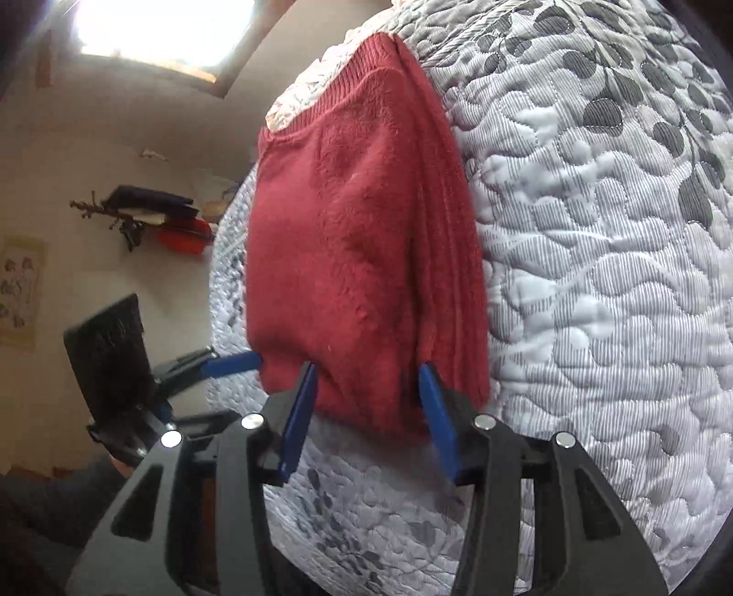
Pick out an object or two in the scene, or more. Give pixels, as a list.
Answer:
- bright window (160,27)

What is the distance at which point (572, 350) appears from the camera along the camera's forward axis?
4.22 inches

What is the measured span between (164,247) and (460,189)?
8.134 ft

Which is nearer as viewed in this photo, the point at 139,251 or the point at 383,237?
the point at 383,237

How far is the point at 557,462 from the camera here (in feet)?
0.202

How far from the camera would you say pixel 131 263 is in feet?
5.360

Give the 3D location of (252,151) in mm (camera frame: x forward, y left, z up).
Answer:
(1961, 966, 1246)

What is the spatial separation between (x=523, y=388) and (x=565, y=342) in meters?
0.032

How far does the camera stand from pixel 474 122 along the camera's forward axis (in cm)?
15.3

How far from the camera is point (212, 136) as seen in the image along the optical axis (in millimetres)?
1784

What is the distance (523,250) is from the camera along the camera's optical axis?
0.426 feet

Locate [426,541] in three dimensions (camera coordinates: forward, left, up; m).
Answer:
(0.146, -0.042, -0.174)

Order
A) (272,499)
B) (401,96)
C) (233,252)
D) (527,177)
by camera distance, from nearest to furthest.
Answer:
1. (527,177)
2. (401,96)
3. (272,499)
4. (233,252)

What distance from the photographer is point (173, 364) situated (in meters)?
0.208

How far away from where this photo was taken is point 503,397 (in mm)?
132

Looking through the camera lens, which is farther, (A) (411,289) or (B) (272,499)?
(B) (272,499)

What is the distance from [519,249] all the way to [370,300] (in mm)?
84

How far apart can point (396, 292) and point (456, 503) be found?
138 millimetres
